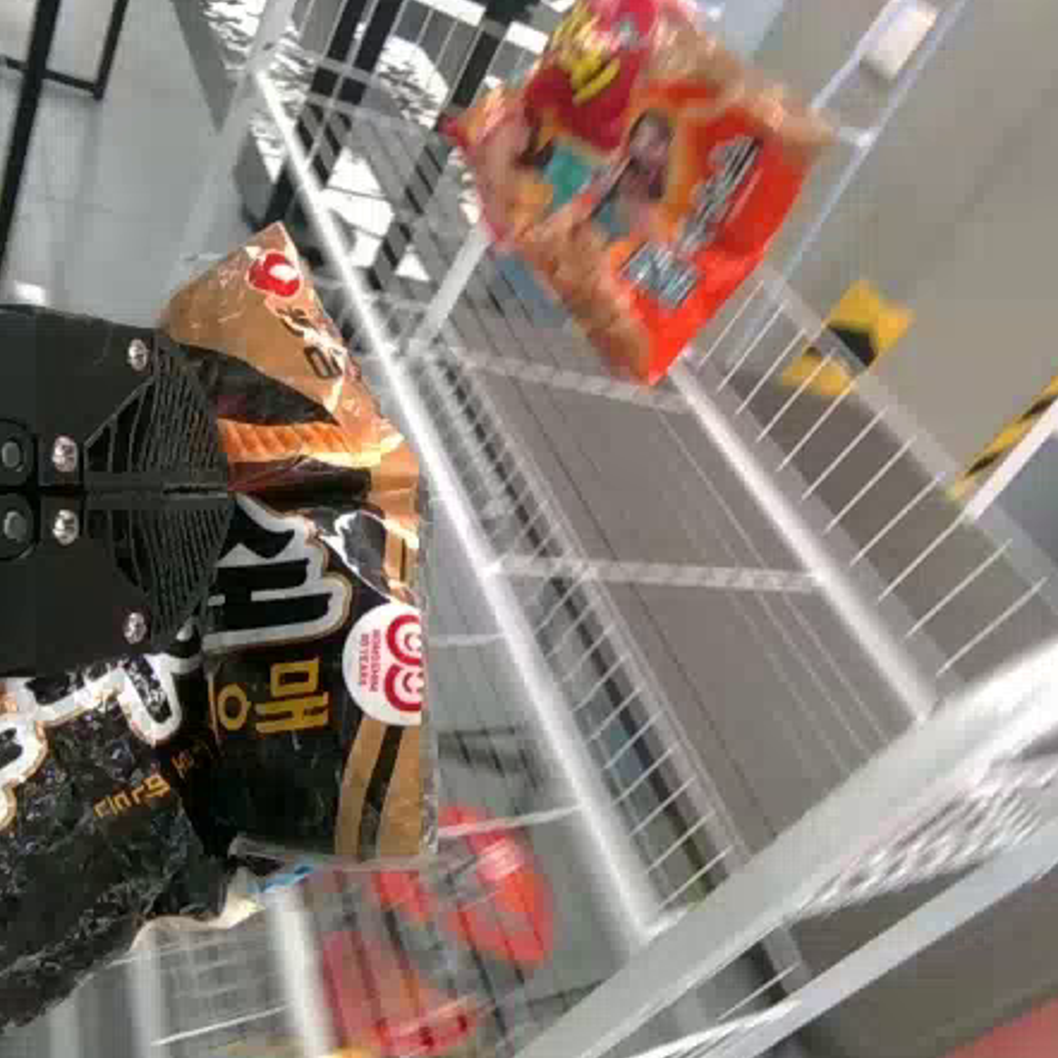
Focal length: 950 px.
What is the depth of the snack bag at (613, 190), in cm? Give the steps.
Actual size ≈ 19.3 cm
Endpoints: (537, 267), (740, 64)
Size in pixels = √((740 − 537)² + (267 − 64)²) = 287 px
Depth = focal length × actual size ÷ size in pixels = 950 × 19.3 ÷ 287 = 63.9 cm
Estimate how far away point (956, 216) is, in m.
1.59
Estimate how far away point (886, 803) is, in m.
0.25
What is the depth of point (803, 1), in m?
1.91
